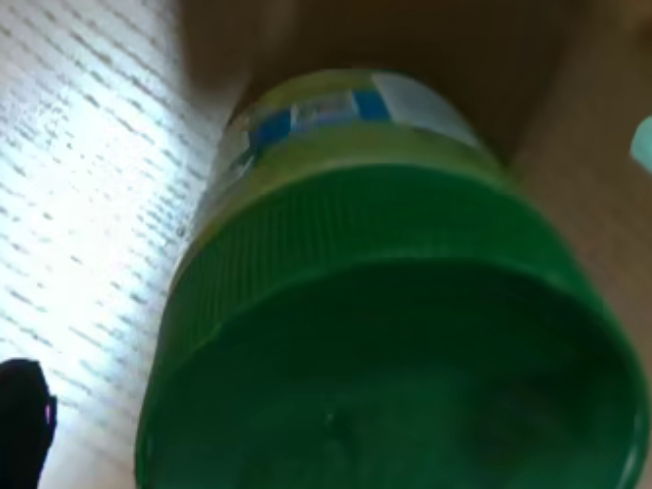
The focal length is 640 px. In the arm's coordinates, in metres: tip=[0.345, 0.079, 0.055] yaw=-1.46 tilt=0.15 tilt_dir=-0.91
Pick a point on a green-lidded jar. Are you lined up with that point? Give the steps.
Green-lidded jar: at (397, 380)
Spot straight below the gripper: (349, 397)
Offset right in the image: about 0.004 m
Offset up in the image: about 0.015 m
Image right, in the arm's axes = (cos(yaw), sin(yaw)) = (cos(-1.46), sin(-1.46)) = (0.111, -0.994)
Image up, in the arm's axes = (-sin(yaw), cos(yaw)) = (0.994, 0.111)
Move = offset right * image right + offset up * image up = 0.004 * (0.111, -0.994) + 0.015 * (0.994, 0.111) = (0.015, -0.002) m
New position = tip + move = (0.345, 0.079) + (0.015, -0.002) = (0.360, 0.077) m
Distance to move = sqrt(0.015^2 + (-0.002)^2) = 0.015 m
Lined up (within 0.02 m)? 0.015 < 0.02, so yes
